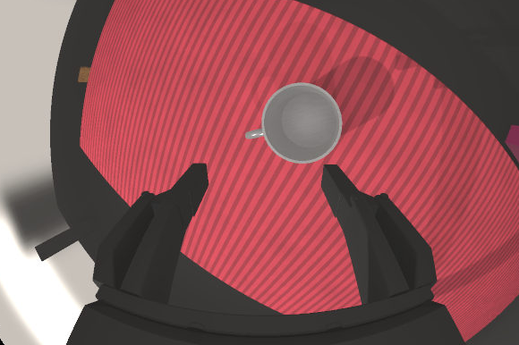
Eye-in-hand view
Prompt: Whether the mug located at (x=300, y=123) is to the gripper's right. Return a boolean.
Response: True

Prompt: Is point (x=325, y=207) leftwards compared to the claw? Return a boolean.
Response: False

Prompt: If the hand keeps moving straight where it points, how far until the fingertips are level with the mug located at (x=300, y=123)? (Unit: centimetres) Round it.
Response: Roughly 18 cm.

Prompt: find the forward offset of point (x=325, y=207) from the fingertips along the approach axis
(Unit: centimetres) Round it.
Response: Roughly 14 cm.

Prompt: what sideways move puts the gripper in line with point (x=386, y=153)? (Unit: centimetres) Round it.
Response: 18 cm to the right.

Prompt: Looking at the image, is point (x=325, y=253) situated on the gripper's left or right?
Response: Right.

